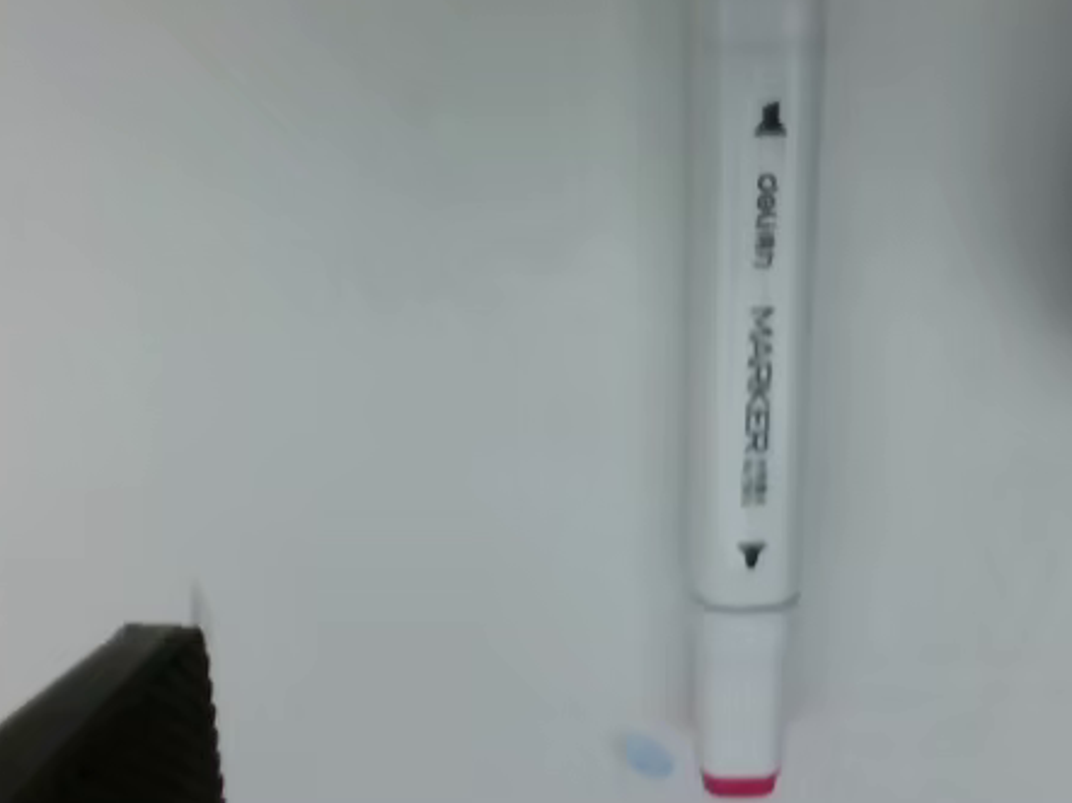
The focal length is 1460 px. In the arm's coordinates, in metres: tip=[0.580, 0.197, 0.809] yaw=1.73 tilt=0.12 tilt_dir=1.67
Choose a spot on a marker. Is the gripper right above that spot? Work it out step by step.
Marker: at (751, 272)
Where the gripper would land: (596, 314)
Offset right in the picture ≈ 0.018 m
Offset up in the picture ≈ 0.010 m
Picture right, in the arm's axes = (cos(yaw), sin(yaw)) = (cos(1.73), sin(1.73)) = (-0.159, 0.987)
Picture up, in the arm's axes = (-sin(yaw), cos(yaw)) = (-0.987, -0.159)
Move = offset right × picture right + offset up × picture up = 0.018 × (-0.159, 0.987) + 0.010 × (-0.987, -0.159) = (-0.013, 0.016) m
Target = tip + move = (0.580, 0.197) + (-0.013, 0.016) = (0.567, 0.213) m
Distance to move = √((-0.013)² + 0.016²) = 0.021 m
Lined up (within 0.02 m)? 0.021 ≥ 0.02, so no
